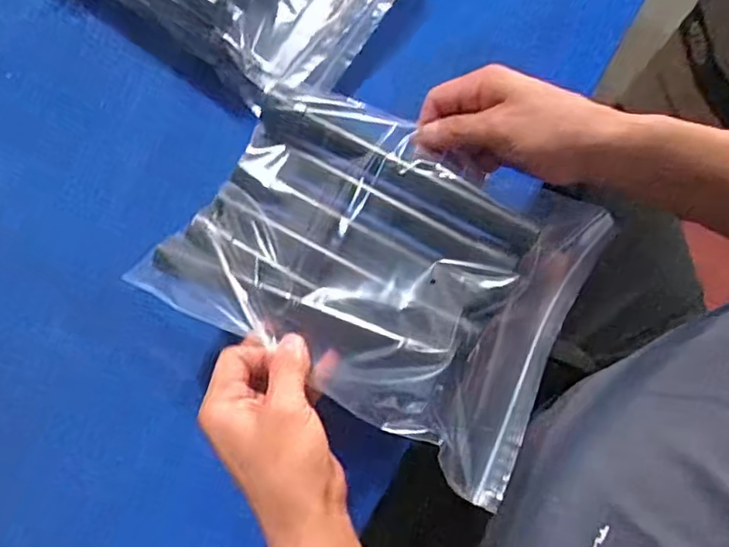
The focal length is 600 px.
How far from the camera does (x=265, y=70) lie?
519 millimetres

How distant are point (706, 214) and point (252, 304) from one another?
0.34m

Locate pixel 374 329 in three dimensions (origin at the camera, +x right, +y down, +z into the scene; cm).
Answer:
(0.6, 3.8, 40.3)

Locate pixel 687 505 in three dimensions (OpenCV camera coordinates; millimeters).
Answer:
(131, 94, 241)

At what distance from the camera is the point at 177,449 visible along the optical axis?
1.639 ft

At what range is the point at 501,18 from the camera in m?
0.85

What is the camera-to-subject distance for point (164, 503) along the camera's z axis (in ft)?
1.61

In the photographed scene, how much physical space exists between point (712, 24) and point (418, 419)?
954 mm

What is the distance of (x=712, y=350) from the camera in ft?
1.11

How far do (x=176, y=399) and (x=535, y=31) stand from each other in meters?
0.72

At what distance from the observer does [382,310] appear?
0.41 meters

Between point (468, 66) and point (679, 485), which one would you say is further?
point (468, 66)

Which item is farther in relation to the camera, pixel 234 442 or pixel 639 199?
pixel 639 199

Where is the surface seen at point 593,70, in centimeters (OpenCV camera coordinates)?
(36.1, -32.0, 94.4)

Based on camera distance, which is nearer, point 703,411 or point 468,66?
point 703,411

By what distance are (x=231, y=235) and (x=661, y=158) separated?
0.31 metres

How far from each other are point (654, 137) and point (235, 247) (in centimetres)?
30.3

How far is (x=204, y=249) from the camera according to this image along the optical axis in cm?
43.9

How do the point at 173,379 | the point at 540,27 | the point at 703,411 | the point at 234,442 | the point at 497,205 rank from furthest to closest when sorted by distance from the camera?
the point at 540,27 > the point at 173,379 > the point at 497,205 > the point at 234,442 > the point at 703,411

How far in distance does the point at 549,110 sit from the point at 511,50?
0.57 metres

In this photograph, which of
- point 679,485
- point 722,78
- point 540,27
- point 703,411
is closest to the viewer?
point 679,485

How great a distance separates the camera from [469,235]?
0.43m

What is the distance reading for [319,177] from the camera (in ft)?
1.53
